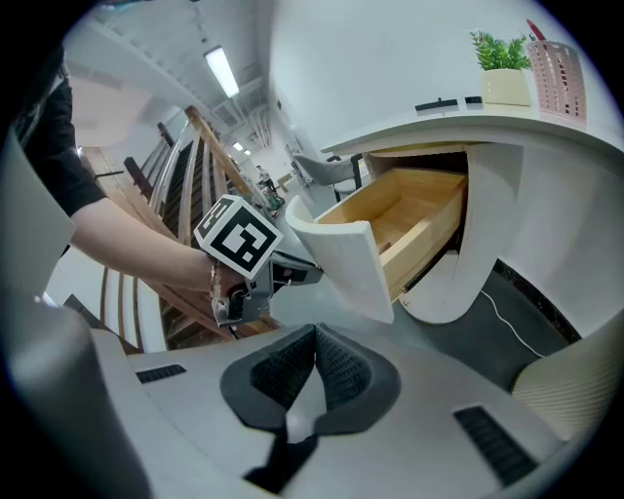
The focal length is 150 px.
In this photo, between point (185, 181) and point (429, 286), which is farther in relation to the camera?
point (185, 181)

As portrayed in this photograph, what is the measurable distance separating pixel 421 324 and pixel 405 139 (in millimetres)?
745

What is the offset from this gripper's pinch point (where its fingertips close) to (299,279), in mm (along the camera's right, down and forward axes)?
(-16, -11, 108)

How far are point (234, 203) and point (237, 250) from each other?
47 millimetres

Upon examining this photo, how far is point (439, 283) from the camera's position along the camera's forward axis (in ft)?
1.18

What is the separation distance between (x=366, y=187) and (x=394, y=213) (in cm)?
11.0

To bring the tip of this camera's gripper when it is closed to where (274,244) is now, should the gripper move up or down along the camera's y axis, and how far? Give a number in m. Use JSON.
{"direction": "up", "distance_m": 0.060}

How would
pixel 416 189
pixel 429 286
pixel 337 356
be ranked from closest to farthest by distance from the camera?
1. pixel 337 356
2. pixel 416 189
3. pixel 429 286

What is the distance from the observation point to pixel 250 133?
11.032ft

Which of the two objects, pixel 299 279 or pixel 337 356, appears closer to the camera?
pixel 337 356

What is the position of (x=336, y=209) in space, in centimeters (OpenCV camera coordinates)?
(5.2, -10.2, 35.0)

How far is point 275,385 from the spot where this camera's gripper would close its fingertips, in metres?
0.05

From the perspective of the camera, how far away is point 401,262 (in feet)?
0.62

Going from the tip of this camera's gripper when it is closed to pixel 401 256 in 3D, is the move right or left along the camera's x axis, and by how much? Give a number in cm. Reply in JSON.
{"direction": "right", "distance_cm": 12.3}

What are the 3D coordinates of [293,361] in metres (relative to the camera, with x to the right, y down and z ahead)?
(-0.013, 0.069, 0.080)

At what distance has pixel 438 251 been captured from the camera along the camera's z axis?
0.740ft

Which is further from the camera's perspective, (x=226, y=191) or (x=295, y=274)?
(x=226, y=191)

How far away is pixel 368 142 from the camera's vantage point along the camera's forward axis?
0.529 feet

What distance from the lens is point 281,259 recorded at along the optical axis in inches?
7.40

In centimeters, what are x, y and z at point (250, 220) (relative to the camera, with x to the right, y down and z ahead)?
(-6.5, -3.0, 13.9)

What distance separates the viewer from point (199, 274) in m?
0.16

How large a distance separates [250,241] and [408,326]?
77.0 centimetres

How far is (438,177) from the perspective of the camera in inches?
8.75

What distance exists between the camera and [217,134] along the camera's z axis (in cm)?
256.6

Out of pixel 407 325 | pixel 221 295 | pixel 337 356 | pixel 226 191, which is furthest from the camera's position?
pixel 226 191

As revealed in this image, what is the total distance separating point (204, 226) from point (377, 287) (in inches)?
8.21

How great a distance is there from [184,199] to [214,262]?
921 mm
